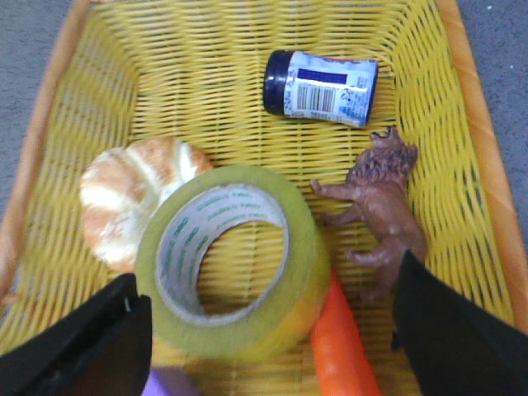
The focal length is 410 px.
How far is the carrot at (345, 374) from the fingertips, broken down into sideways, up-down and forward-back? Round it. Reply in plain English. Answer: Should be 4cm to the right, 10cm down and 7cm forward.
Which is nearer the gripper: the tape at (226, 197), or the croissant at (127, 181)? Reply in plain English. Answer: The tape is the closer one.
From the wrist cam's point of view, where is the yellow basket at (140, 69) relative to the gripper's aim, horizontally and vertically? Round it. Reply in plain English. Answer: Go 11cm to the left and 4cm up.
Horizontal alignment with the brown toy animal at (374, 183) requires moving which way, left or right? Reply in plain English. Answer: Right, I think.
distance from camera to the brown toy animal at (374, 183)? Round it. Reply in plain English. Answer: It's 26cm away.
